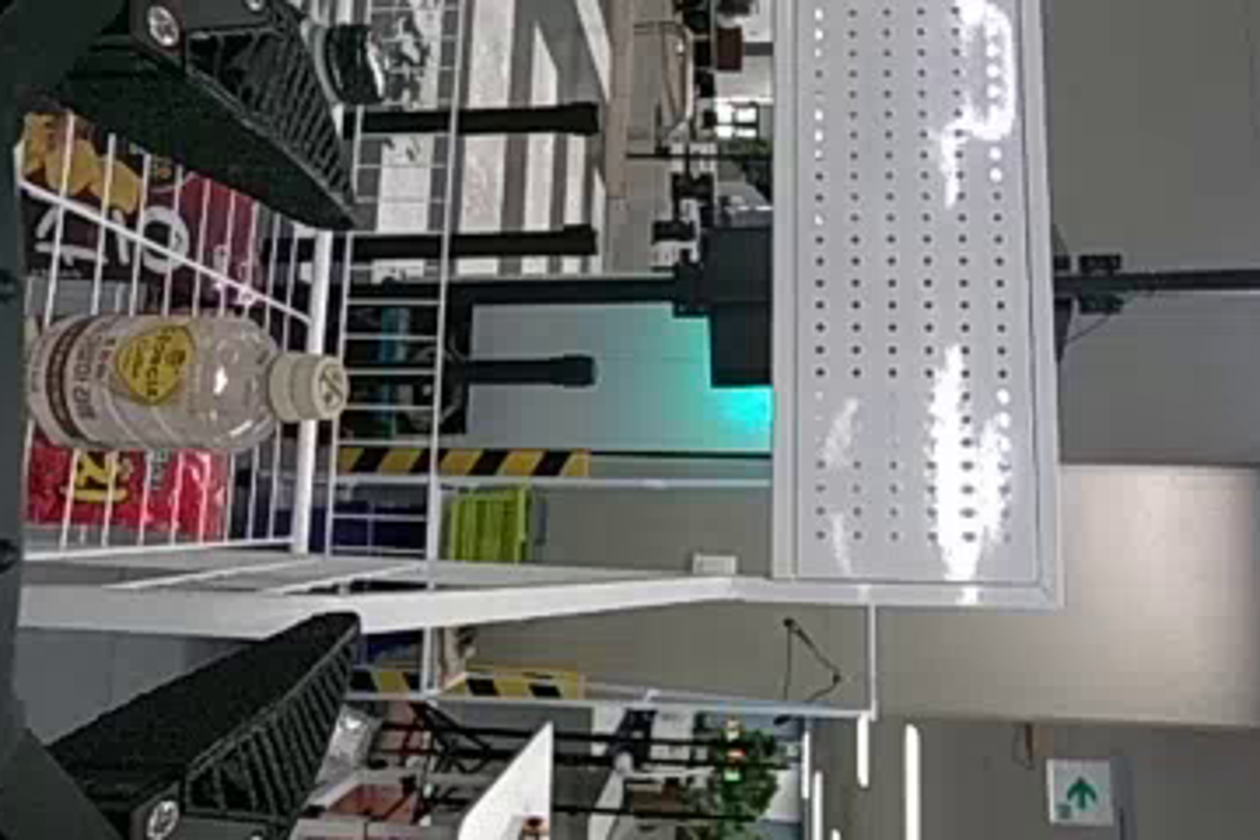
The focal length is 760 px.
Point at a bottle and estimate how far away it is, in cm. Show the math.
Position in the image: (155, 383)
Endpoints: (189, 316), (189, 446)
Size in the image = 446 - 316 = 130 px
Actual size ≈ 5.8 cm
Depth = focal length × actual size / size in the image = 760 × 5.8 / 130 = 33.9 cm
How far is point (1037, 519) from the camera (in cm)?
50.8
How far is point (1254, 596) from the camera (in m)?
1.99
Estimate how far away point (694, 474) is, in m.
2.22
